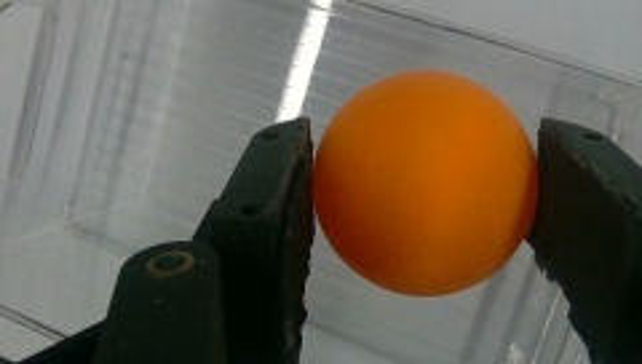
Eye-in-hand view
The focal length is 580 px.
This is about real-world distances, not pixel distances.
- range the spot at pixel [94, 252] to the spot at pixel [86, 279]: 0.017 metres
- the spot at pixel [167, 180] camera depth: 0.317 metres
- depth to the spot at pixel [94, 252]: 0.341 metres
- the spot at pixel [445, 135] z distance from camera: 0.085 metres
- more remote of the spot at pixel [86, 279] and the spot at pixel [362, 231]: The spot at pixel [86, 279]
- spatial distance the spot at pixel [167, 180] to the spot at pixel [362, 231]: 0.245 metres
